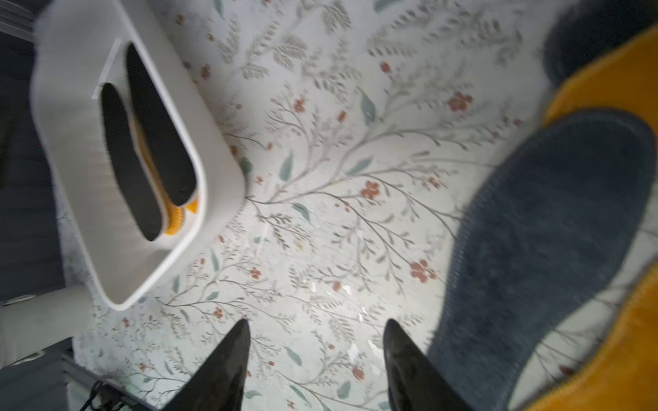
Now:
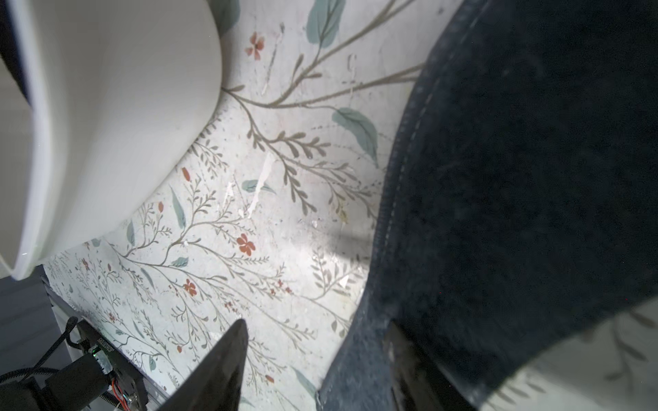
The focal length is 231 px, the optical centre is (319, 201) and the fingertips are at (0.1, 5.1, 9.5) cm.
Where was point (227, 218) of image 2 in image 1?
[246, 260]
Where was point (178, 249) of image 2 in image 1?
[212, 287]
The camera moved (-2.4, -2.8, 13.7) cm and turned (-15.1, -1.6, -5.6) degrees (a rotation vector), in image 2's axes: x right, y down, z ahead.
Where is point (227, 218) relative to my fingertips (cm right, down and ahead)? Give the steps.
Match in image 1: (246, 260)
Lens distortion: small, but non-square pixels can throw off triangulation
Depth by eye ≈ 14.7 cm
Right of the camera = (x - centre x) * depth / focal length = (227 - 319) * 14.7 / 231 = -5.9 cm
Down from the camera = (y - centre y) * depth / focal length = (218 - 201) * 14.7 / 231 = 1.1 cm
Offset = (right, down, depth) - fingertips = (-5.9, 1.1, 14.7) - (0.1, 5.1, 9.5) = (-6.0, -4.0, 5.2) cm
If I closed now, would that point be between the fingertips? no
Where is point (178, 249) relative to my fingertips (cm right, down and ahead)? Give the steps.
Match in image 1: (212, 287)
Lens distortion: small
Corrected for the turn = (212, 287) rotated by (15.1, 1.6, 5.6) degrees = (221, 212)
Parallax in x = 221 - 178 = 43 px
Pixels from centre = 221 - 319 = -98 px
Depth = (focal length * move right - pixels from centre * move ahead) / parallax = (231 * (-2.4) - (-98) * 13.7) / 43 = (-554.4 - (-1342.6)) / 43 = 788.2 / 43 = 18.3 cm
Right of the camera ≈ -11.2 cm
Down from the camera ≈ 3.6 cm
Offset = (right, down, depth) - fingertips = (-11.2, 3.6, 18.3) - (0.1, 5.1, 9.5) = (-11.3, -1.5, 8.8) cm
If I closed now, would that point be between the fingertips? no
